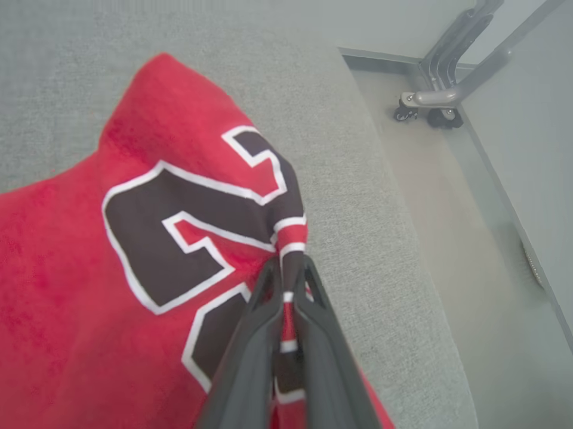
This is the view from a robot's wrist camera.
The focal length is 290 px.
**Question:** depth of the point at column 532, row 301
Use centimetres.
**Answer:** The point at column 532, row 301 sits about 63.5 centimetres away.

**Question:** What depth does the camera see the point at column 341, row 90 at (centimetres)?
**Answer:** Close to 27.1 centimetres.

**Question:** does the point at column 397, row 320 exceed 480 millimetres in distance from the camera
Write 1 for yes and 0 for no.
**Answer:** 0

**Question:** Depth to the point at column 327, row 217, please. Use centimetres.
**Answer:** Roughly 21.2 centimetres.

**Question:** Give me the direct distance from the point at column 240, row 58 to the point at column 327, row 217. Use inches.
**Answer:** Roughly 5.9 inches in a straight line.

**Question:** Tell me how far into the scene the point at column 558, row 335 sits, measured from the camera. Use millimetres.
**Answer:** I'd say 629 millimetres.

